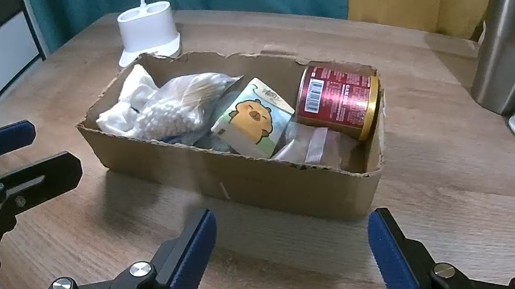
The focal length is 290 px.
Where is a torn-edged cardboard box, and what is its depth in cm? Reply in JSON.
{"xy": [249, 179], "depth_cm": 19.9}
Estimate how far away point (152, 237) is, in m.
0.213
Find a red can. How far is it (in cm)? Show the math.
Position in the image: (338, 101)
Opposite edges: (298, 95), (376, 109)
Size in the image = sqrt((376 - 298)^2 + (109 - 95)^2) = 79 px
Actual size: about 6.2 cm
Depth = focal length * actual size / size in the image = 290 * 6.2 / 79 = 22.8 cm
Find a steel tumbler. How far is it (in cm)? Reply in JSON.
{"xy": [510, 44], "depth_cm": 24.2}
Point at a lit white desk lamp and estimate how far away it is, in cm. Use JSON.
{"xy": [150, 35], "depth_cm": 40.0}
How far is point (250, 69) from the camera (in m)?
0.279
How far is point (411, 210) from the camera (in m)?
0.225
